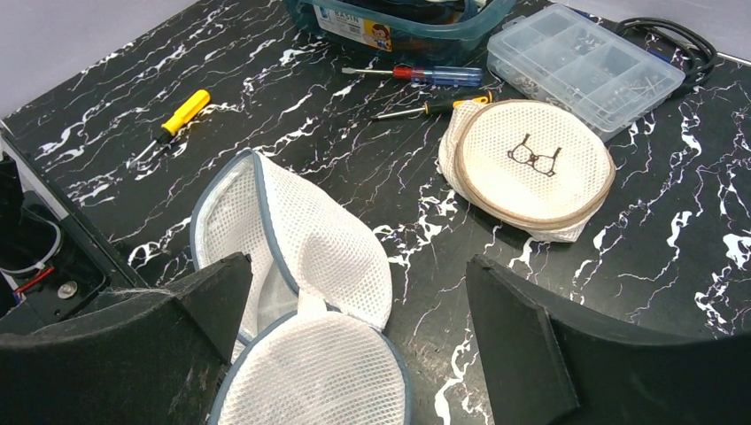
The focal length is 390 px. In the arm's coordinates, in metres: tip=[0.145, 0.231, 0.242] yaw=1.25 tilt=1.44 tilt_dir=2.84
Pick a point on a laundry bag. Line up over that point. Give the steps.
Laundry bag: at (525, 161)
Going straight down, the gripper lands at: (388, 365)
Gap right in the picture ~ 0.159 m
Gap up in the picture ~ 0.214 m
Picture right, in the arm's axes = (cos(yaw), sin(yaw)) = (cos(1.25), sin(1.25)) = (0.315, 0.949)
Picture up, in the arm's axes = (-sin(yaw), cos(yaw)) = (-0.949, 0.315)
Move = gap right * picture right + gap up * picture up = 0.159 * (0.315, 0.949) + 0.214 * (-0.949, 0.315) = (-0.153, 0.218) m
Goal = tip + move = (0.145, 0.231) + (-0.153, 0.218) = (-0.008, 0.449) m
Distance to move = sqrt((-0.153)**2 + 0.218**2) = 0.266 m
Lined up to begin with (within 0.02 m)? 0.266 >= 0.02, so no
